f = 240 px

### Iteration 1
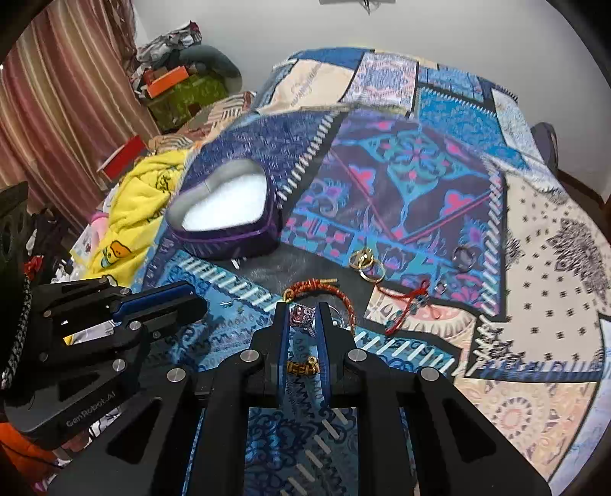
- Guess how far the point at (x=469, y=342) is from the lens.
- 4.8 inches.
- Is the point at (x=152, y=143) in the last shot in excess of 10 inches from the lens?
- Yes.

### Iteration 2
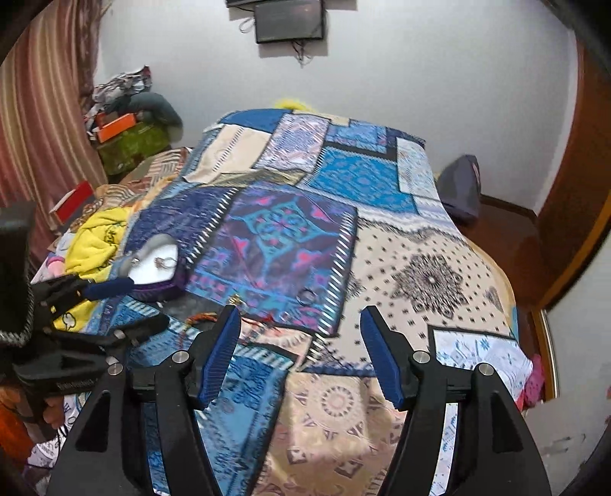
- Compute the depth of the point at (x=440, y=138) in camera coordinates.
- 46.4 inches.
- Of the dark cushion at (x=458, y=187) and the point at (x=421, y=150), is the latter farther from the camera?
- No.

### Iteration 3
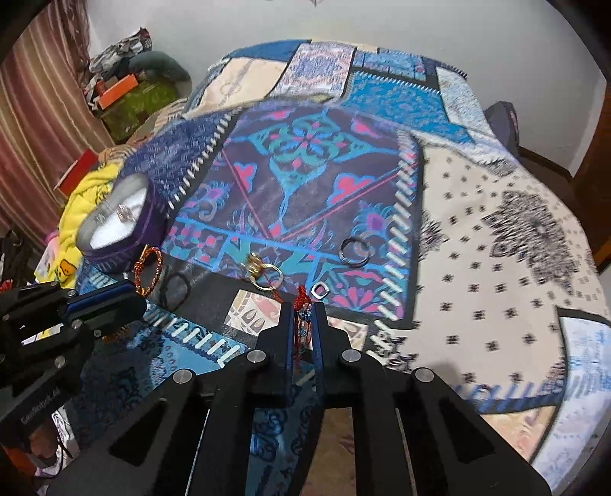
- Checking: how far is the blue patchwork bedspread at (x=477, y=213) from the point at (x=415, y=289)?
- 3.5 inches.
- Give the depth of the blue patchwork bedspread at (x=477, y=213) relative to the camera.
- 5.8 inches.
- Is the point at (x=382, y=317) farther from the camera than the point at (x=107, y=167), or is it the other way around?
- The point at (x=107, y=167).

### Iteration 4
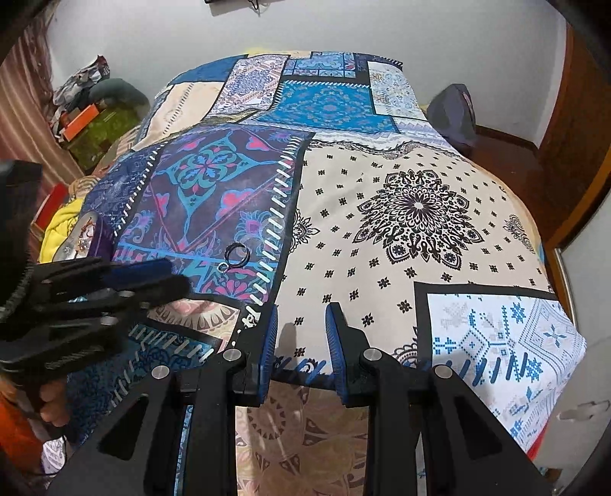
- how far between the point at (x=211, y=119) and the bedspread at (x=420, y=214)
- 16.9 inches.
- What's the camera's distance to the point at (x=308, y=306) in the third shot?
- 5.4 inches.
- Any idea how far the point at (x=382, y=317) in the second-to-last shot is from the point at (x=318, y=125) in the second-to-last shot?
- 7.3 inches.

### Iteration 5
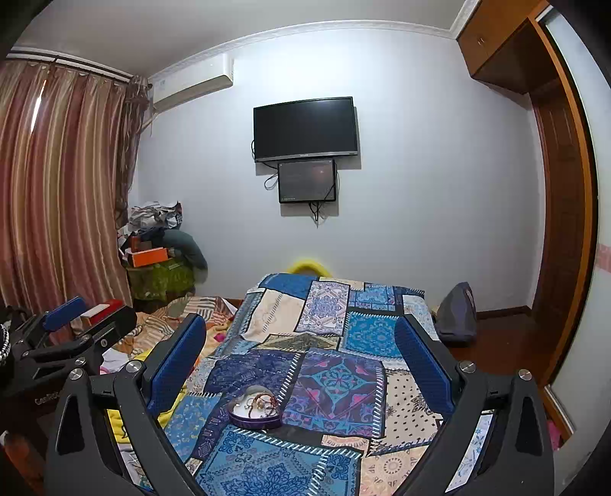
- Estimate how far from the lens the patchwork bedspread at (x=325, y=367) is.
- 19.5 inches.
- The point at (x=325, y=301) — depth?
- 36.4 inches.
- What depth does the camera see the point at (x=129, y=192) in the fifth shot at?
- 72.7 inches.
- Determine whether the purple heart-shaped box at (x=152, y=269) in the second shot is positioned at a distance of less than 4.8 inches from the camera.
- No.
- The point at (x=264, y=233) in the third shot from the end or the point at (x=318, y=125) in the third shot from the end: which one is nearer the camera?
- The point at (x=264, y=233) in the third shot from the end.
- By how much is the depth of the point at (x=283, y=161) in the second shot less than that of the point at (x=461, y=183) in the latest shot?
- 28.8 inches.
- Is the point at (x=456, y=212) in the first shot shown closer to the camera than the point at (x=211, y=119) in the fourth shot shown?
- Yes.
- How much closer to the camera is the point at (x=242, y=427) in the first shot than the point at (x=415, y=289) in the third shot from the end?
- 3.3 inches.
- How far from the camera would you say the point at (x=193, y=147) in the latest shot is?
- 67.9 inches.
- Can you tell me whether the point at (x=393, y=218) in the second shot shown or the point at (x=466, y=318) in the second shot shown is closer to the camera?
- The point at (x=466, y=318) in the second shot shown.
